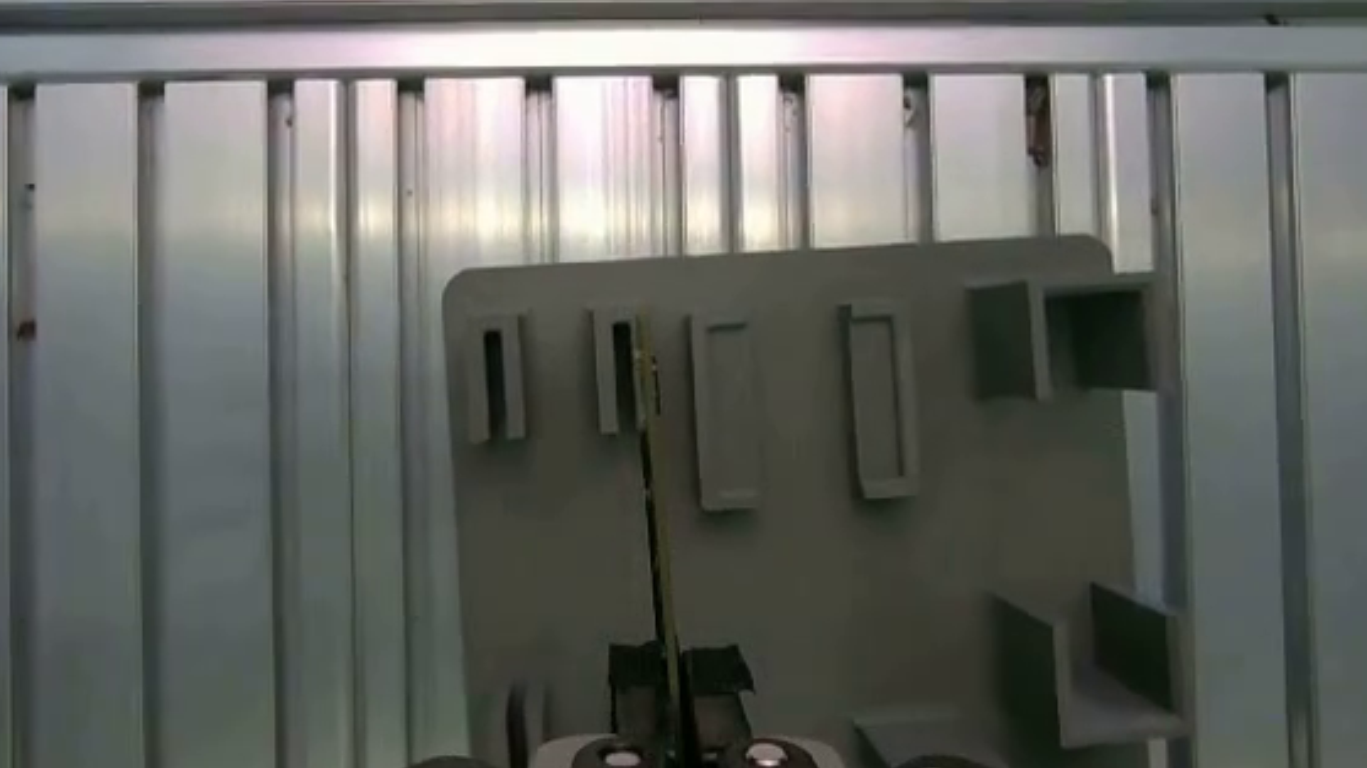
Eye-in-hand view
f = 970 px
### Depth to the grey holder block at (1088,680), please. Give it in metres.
The grey holder block at (1088,680) sits about 0.29m away.

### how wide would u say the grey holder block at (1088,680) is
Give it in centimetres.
Best guess: 5cm.

